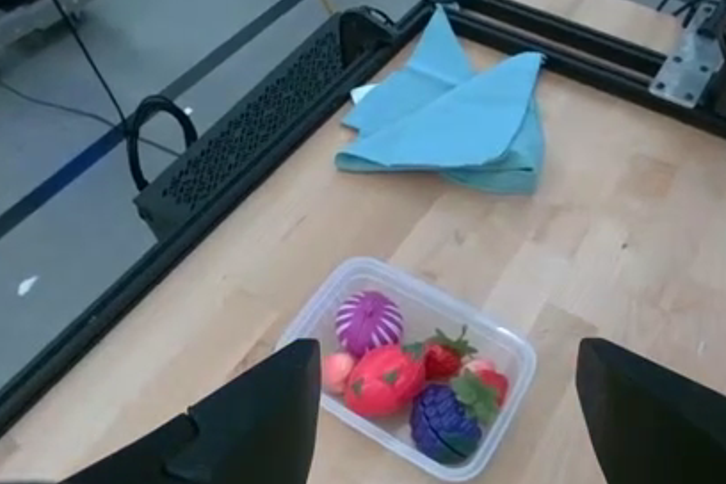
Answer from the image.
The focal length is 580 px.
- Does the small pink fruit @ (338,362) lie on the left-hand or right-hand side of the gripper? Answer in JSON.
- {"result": "left"}
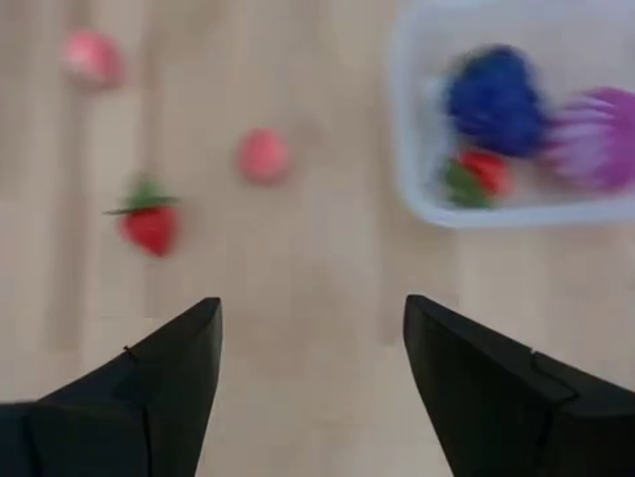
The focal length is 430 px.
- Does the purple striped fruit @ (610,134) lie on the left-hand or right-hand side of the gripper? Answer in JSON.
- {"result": "right"}
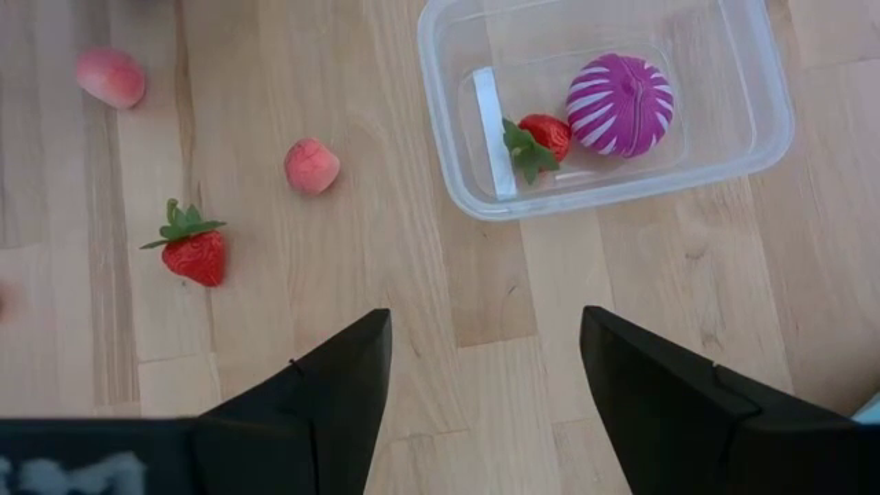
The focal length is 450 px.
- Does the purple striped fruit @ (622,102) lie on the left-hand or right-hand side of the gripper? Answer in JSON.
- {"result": "right"}
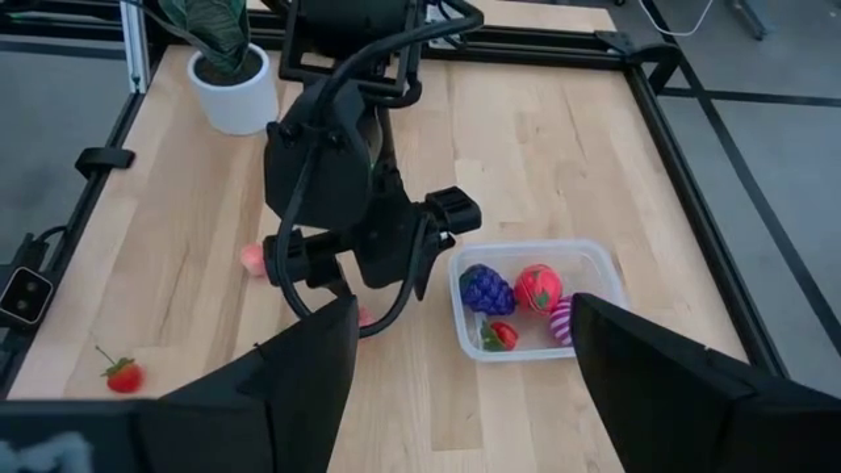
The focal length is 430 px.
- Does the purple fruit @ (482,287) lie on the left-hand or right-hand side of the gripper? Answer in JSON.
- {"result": "right"}
